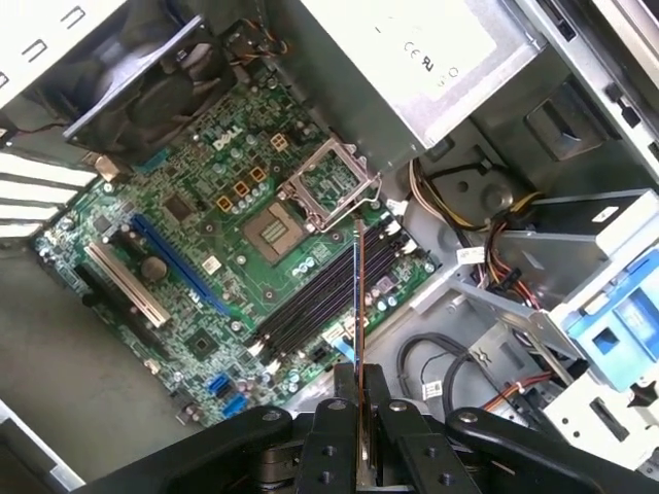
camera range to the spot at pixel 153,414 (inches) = 12.4
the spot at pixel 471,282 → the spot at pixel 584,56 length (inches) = 8.0
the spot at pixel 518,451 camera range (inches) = 3.7
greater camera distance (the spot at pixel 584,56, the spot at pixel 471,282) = spot at pixel 471,282
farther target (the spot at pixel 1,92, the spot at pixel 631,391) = spot at pixel 631,391
